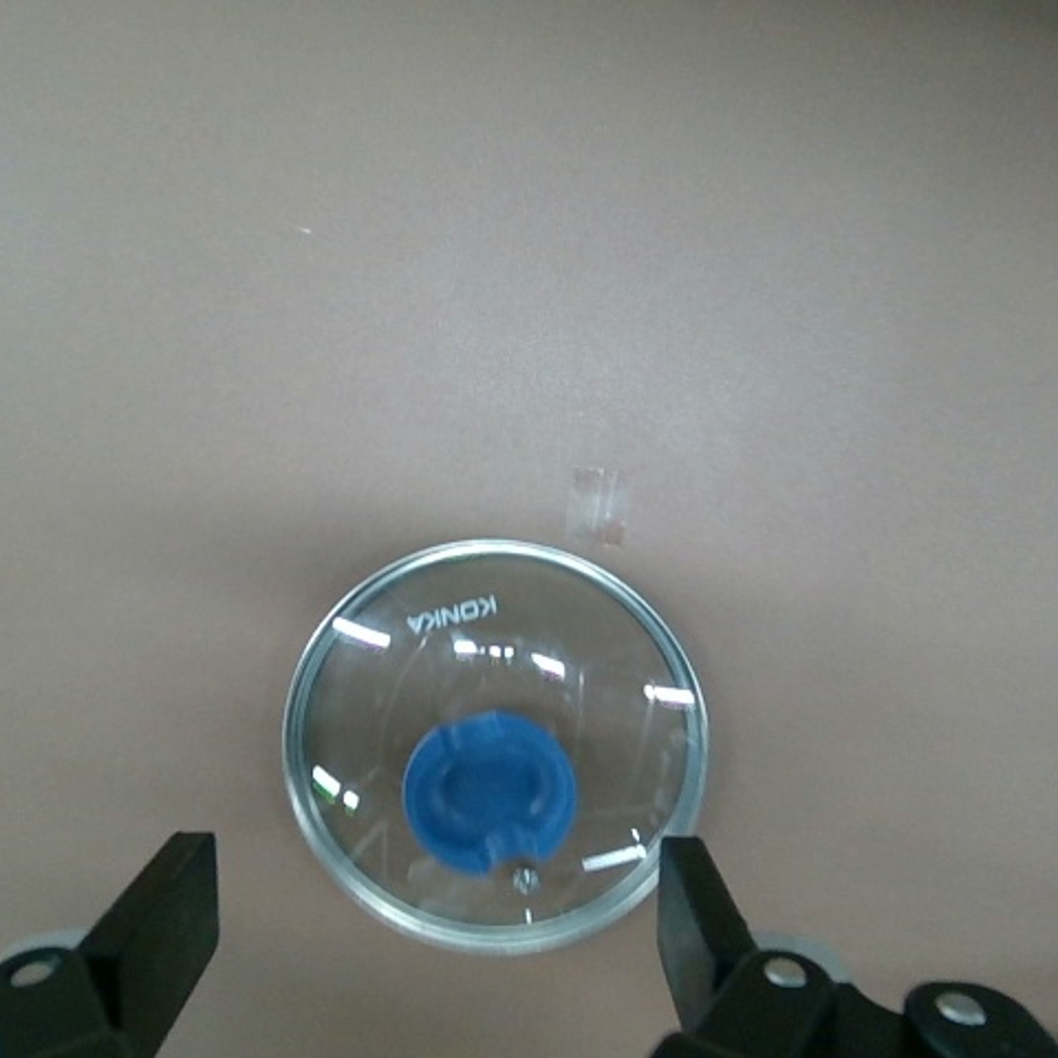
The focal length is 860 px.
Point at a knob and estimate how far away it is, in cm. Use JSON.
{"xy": [483, 796], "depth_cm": 30.2}
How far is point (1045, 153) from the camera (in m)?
0.321
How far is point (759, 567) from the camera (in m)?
0.339
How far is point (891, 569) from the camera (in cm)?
33.7
